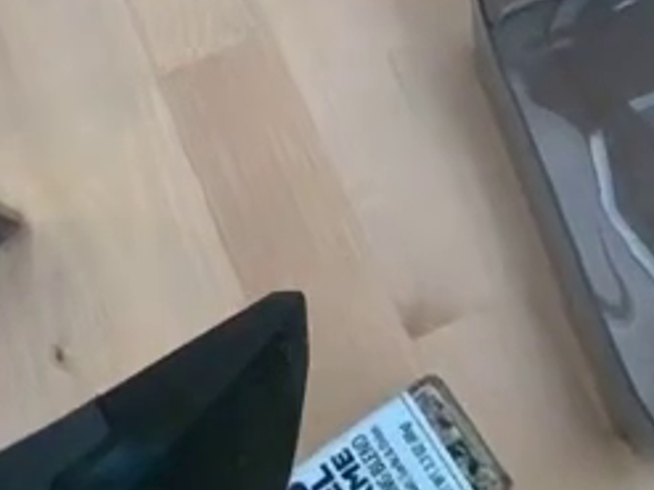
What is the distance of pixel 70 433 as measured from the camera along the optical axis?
0.238ft

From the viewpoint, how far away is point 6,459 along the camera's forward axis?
0.069 m

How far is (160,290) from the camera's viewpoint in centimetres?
31.4

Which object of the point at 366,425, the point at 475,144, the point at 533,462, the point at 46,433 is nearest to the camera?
the point at 46,433

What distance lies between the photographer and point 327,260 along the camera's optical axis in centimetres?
30.8

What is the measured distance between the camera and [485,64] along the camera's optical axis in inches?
11.35

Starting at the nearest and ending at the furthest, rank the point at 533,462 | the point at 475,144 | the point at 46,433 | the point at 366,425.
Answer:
the point at 46,433
the point at 366,425
the point at 533,462
the point at 475,144

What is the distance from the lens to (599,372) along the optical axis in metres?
0.282

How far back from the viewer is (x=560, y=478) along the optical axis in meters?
0.283

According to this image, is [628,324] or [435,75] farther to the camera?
[435,75]

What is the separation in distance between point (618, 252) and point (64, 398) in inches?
7.76

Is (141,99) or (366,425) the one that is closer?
(366,425)

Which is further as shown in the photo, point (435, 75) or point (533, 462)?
point (435, 75)

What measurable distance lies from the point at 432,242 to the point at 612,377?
80 mm

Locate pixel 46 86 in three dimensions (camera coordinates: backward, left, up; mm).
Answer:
(-336, 103, 60)

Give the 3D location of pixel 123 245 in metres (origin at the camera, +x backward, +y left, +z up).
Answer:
(-0.319, 0.070, 0.001)

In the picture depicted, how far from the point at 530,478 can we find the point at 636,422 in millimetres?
44

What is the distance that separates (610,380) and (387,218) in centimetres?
9.6

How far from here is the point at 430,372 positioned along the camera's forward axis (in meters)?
0.295

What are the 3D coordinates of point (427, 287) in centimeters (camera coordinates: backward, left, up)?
(-30.2, -3.6, -1.5)

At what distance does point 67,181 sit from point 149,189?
0.030m

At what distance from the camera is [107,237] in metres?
0.320

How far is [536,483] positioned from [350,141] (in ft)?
0.447
